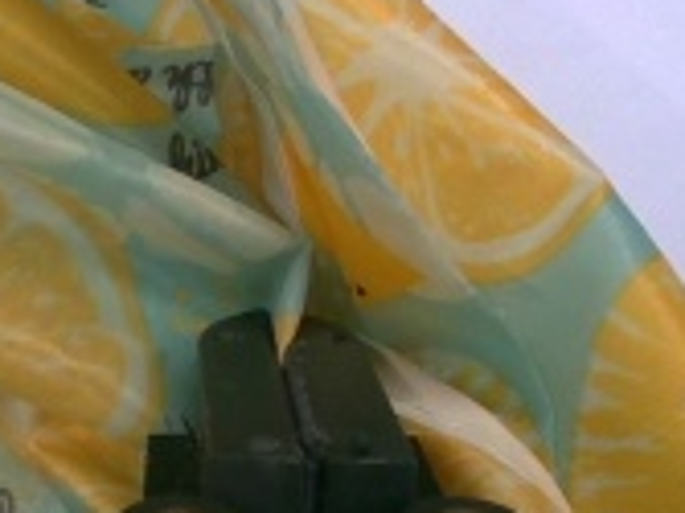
Range to the point at (321, 359)? Tell me briefly.
It's about 8.5 centimetres away.

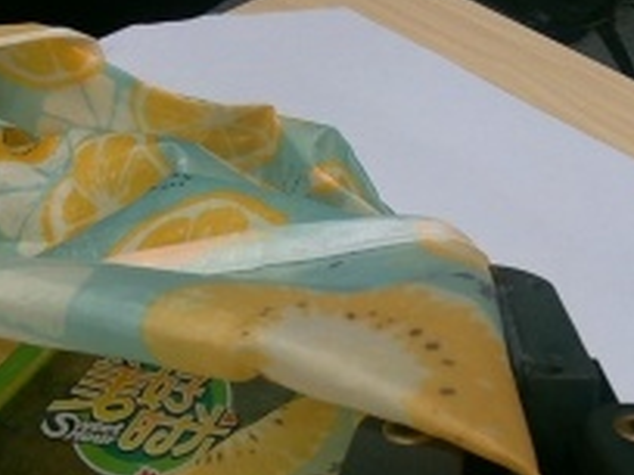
Range to the point at (483, 380)? Tell me briefly.
It's about 7.7 centimetres away.

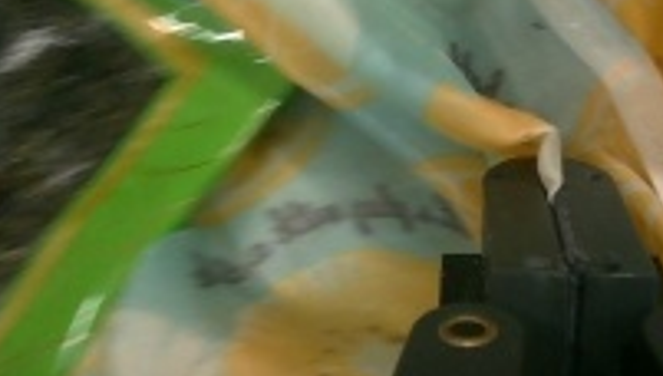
Range to the point at (476, 126)? Tell me briefly.
It's about 8.9 centimetres away.

